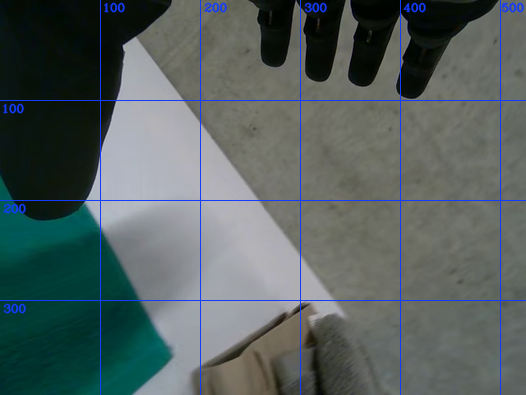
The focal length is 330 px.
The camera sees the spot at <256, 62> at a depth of 56.7 centimetres.
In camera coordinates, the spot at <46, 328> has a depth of 21.5 centimetres.
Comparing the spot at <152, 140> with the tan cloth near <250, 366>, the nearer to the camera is the tan cloth near <250, 366>.
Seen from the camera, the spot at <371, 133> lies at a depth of 53.8 centimetres.
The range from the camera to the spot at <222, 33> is 57.3 centimetres.
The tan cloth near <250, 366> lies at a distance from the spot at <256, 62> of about 48.1 centimetres.
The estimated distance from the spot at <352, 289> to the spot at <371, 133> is 29.0 centimetres.
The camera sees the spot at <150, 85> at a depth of 54.1 centimetres.
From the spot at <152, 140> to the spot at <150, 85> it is 14.1 centimetres.
